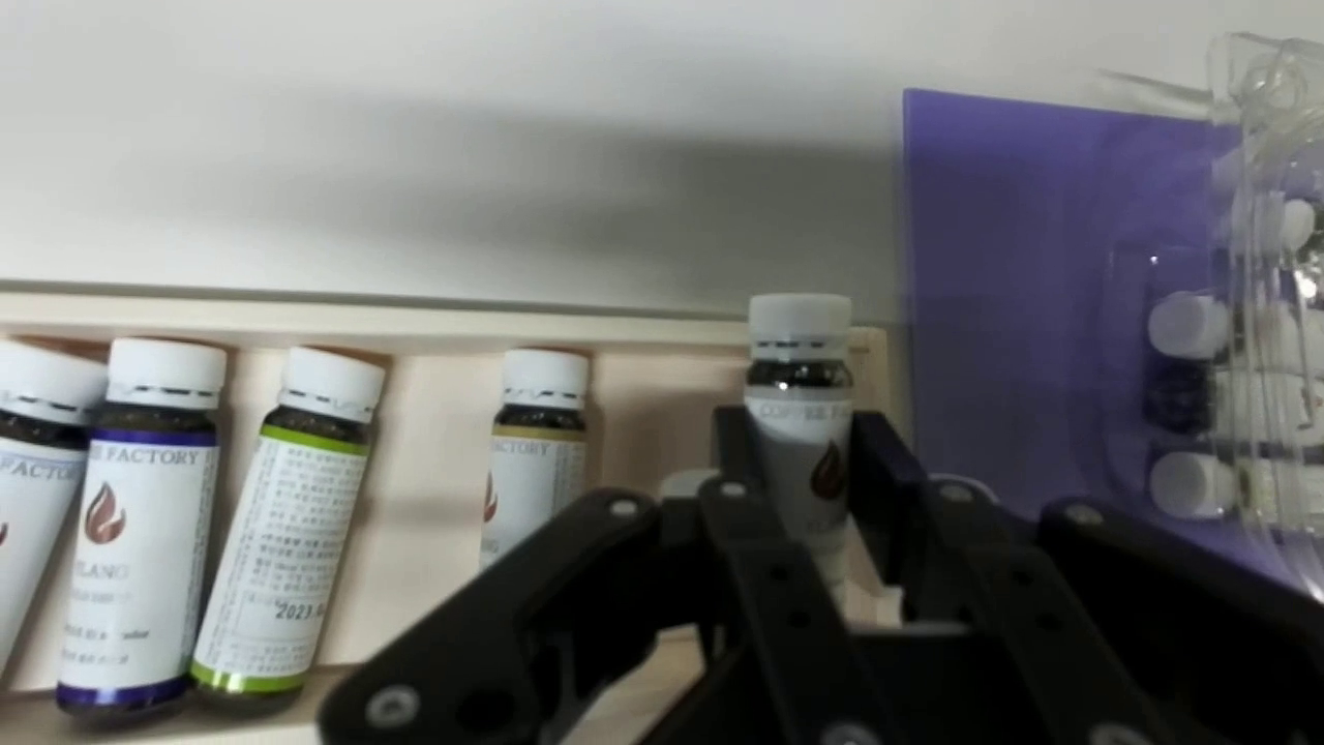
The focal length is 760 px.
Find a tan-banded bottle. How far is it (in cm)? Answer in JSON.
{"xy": [534, 480], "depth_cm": 18.4}
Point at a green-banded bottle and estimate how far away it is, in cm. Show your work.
Position in the image: (284, 547)
Edges: (242, 696), (342, 355)
Apparent span = sqrt((342 - 242)^2 + (696 - 355)^2) = 355 px
Physical span: about 7.7 cm
Depth = focal length * physical span / apparent span = 760 * 7.7 / 355 = 16.5 cm
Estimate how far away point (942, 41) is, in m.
0.251
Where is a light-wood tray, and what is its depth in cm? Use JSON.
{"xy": [413, 318], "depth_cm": 19.2}
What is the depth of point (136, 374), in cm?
16.4
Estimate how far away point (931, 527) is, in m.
0.119
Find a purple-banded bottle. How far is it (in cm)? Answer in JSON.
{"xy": [145, 537], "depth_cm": 16.2}
